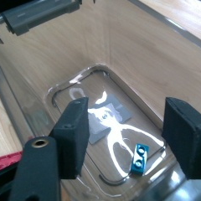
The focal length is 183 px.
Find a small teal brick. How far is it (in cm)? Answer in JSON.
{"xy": [140, 158], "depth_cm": 22.7}
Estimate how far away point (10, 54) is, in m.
0.218
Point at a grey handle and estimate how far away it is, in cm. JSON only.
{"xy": [38, 13], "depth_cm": 22.1}
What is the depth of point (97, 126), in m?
0.259
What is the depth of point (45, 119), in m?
0.264
